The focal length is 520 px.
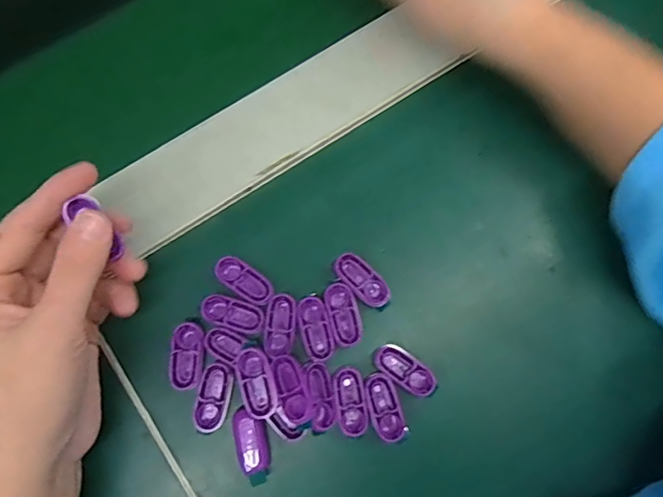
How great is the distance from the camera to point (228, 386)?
10.67 inches

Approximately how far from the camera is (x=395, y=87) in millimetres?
296

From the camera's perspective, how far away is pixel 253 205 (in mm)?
299

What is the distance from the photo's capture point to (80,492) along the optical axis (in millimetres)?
252

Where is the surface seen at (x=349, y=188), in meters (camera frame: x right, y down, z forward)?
(0.010, -0.035, 0.304)

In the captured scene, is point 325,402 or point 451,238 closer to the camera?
point 325,402

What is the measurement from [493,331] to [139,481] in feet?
0.663

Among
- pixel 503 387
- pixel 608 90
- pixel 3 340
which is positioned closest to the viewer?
pixel 3 340

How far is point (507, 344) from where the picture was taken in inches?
11.42

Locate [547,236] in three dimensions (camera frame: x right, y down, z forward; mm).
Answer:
(121, -7, 294)

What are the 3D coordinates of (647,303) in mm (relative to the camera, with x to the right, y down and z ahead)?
(173, 30, 285)

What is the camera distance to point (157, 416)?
0.901 ft

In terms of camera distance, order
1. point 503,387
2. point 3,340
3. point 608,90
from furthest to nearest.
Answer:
point 503,387, point 608,90, point 3,340

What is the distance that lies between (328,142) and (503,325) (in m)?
0.143

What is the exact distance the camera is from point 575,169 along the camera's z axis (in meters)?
0.294

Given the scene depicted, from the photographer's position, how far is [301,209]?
0.303m

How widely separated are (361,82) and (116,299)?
6.94 inches

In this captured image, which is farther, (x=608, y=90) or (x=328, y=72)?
(x=328, y=72)

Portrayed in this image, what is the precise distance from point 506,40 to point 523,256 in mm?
116

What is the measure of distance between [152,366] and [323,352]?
0.095m

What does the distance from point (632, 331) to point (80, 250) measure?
0.275 metres

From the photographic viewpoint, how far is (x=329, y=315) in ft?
0.909

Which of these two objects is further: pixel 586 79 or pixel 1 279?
pixel 586 79
